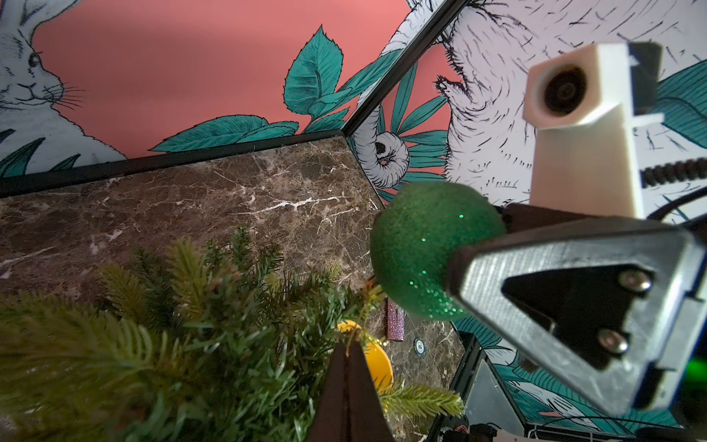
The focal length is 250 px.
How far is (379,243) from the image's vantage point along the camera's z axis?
102 mm

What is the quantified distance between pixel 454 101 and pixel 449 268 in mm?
644

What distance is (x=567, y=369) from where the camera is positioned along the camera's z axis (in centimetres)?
7.7

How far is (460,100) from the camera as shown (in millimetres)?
602

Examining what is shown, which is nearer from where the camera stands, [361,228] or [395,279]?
[395,279]

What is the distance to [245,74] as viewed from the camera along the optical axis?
0.430 meters

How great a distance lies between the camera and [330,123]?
0.753 meters

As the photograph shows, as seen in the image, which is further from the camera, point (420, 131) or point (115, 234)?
point (420, 131)

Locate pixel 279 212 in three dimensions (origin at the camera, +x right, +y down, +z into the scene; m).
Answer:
(-0.148, -0.004, 0.543)

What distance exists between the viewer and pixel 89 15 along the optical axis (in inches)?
10.30

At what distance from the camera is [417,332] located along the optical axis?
0.638 metres

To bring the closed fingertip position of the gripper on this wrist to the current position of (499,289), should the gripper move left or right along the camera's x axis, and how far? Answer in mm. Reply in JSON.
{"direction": "right", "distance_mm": 47}

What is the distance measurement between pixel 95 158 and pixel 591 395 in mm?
596

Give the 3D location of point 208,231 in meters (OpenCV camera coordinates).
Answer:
(-0.249, 0.029, 0.444)

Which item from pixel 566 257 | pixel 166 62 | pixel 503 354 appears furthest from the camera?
pixel 503 354

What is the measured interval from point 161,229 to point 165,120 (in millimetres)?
172

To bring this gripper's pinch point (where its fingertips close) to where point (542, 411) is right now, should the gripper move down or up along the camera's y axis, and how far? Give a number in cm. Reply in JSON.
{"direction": "down", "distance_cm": 47.4}

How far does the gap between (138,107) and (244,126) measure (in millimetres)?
191

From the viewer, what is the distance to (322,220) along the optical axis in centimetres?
60.2

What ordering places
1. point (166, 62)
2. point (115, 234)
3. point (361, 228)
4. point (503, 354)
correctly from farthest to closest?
point (503, 354) > point (361, 228) > point (115, 234) > point (166, 62)

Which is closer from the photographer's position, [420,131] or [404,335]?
[404,335]

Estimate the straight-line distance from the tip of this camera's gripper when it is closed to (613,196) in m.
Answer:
0.130

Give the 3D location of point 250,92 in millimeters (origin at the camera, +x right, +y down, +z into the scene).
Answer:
(-184, -216, 470)

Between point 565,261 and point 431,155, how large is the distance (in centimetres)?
65.7

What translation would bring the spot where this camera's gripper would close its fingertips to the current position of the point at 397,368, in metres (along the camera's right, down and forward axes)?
(0.114, 0.275, 0.465)

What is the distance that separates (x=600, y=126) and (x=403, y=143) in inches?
25.68

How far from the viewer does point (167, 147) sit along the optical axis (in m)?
0.466
